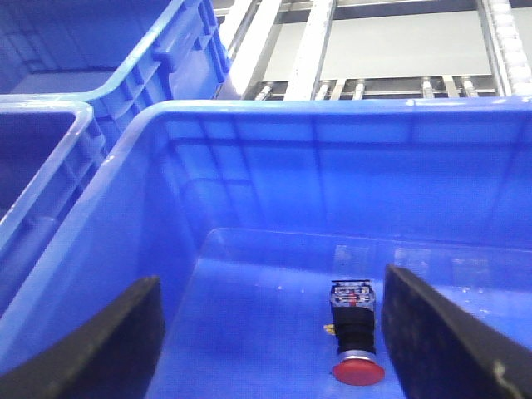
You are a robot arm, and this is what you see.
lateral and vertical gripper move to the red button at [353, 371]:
Right: 62 millimetres; down: 155 millimetres.
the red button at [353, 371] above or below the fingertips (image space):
Below.
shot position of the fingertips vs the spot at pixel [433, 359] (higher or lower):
Higher.
